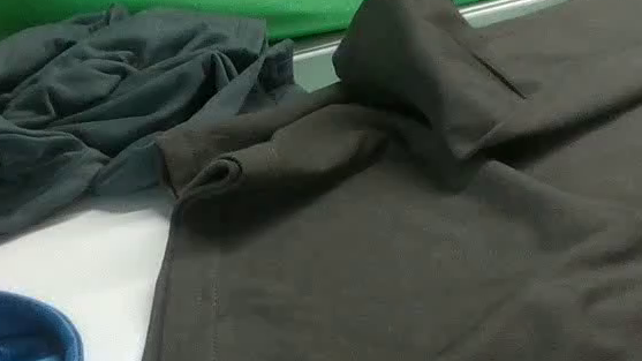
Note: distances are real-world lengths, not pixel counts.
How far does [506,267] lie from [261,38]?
228mm

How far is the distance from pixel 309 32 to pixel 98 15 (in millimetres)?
131

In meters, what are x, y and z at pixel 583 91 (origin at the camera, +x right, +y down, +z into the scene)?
(0.123, -0.041, 0.508)

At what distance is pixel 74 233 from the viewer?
0.49m

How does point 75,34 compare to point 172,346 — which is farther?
point 75,34

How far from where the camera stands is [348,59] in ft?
1.72

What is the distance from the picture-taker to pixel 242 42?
0.56m

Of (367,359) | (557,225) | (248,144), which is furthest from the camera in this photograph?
(248,144)

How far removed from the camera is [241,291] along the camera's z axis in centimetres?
42.7

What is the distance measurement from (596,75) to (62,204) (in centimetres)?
26.6

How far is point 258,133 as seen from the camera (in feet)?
1.67

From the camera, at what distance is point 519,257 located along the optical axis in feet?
1.38

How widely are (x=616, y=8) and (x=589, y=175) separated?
0.18 m

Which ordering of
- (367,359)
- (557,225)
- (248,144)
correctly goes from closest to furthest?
(367,359)
(557,225)
(248,144)

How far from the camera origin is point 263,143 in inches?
19.12

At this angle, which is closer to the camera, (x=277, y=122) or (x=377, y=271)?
(x=377, y=271)

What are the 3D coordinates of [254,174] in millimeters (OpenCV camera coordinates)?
(-30, -3, 464)

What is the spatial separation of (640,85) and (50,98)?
286mm

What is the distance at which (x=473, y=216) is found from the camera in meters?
0.45

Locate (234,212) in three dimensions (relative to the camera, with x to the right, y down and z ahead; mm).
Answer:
(-40, 15, 478)

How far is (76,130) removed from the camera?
51.0 centimetres

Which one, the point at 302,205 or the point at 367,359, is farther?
the point at 302,205

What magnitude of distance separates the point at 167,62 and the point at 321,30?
0.15 m
